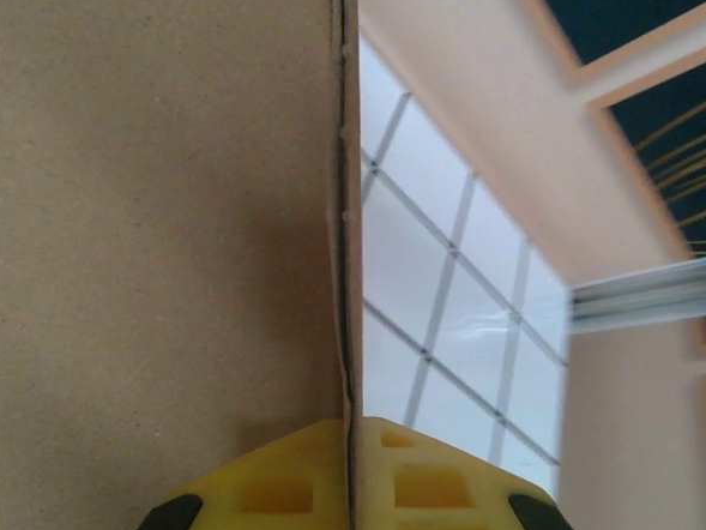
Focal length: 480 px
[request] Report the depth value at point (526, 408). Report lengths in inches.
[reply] Close to 16.3 inches.
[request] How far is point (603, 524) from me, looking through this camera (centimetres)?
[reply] Depth: 41.4 centimetres.
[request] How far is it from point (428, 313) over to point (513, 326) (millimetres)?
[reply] approx 121 millimetres
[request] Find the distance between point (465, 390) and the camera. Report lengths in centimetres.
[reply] Looks like 36.0 centimetres.
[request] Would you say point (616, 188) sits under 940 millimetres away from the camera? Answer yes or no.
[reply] Yes.
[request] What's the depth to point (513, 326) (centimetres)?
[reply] Roughly 43.1 centimetres.
